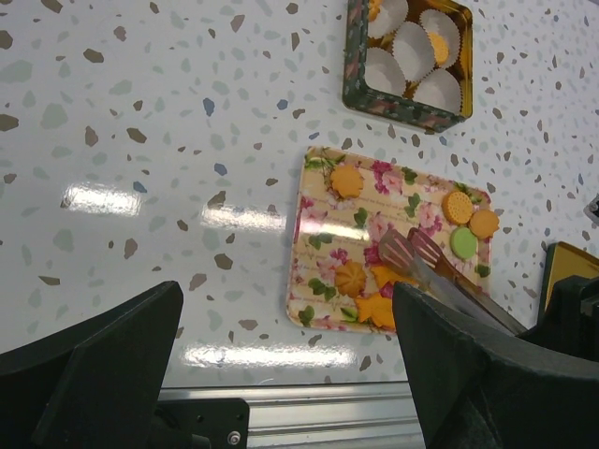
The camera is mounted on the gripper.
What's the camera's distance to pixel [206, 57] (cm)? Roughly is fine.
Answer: 42cm
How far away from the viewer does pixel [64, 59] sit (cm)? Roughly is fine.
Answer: 36cm
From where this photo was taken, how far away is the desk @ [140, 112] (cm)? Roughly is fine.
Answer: 38cm
